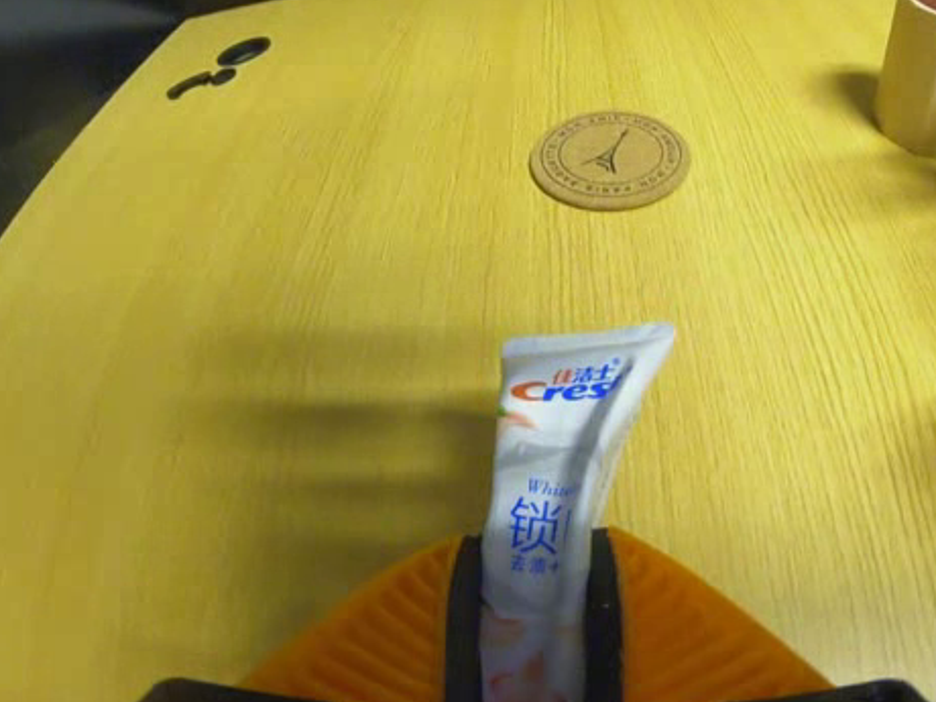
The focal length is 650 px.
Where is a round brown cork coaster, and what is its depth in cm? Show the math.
Pixel: (609, 159)
Opposite edges: (530, 160), (690, 160)
Span in pixels = 690 - 530 = 160 px
Actual span ~ 9.2 cm
Distance = focal length * actual span / span in pixels = 650 * 9.2 / 160 = 37.4 cm
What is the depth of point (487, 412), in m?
0.26
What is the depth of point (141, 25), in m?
0.57
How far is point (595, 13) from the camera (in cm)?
50.9
